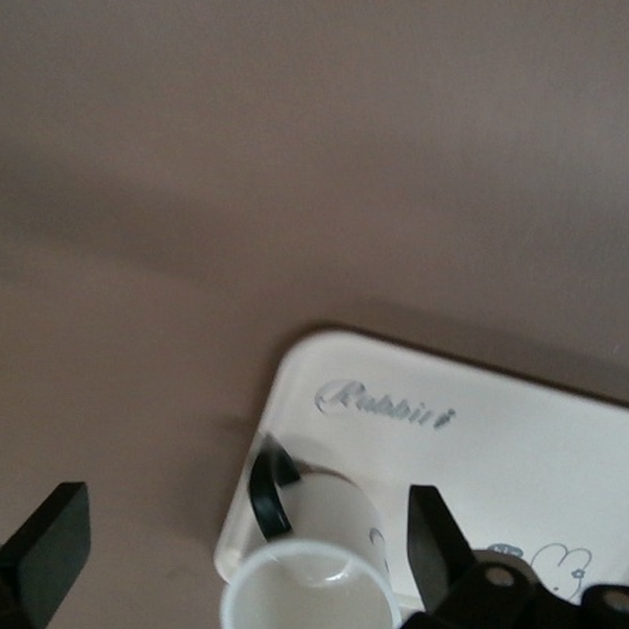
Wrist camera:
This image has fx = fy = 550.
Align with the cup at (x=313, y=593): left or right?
right
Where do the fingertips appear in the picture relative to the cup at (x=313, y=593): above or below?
above
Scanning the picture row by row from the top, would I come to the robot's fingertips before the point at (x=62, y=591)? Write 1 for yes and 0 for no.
1
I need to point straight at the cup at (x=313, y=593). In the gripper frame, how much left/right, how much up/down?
2.9 centimetres right, 12.2 centimetres down
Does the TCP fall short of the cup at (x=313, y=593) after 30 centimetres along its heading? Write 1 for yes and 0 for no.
0
